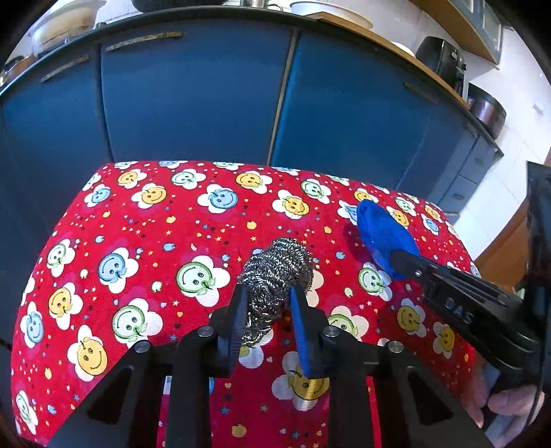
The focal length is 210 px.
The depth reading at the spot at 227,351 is 6.8 cm.
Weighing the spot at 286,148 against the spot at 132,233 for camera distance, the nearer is the spot at 132,233.
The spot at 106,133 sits 31.4 cm from the camera.
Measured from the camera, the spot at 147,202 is 18.4 cm away.
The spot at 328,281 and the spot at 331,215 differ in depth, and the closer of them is the spot at 328,281.
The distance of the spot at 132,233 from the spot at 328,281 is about 17.2 cm.
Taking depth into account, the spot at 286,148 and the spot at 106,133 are 41.5 cm apart.
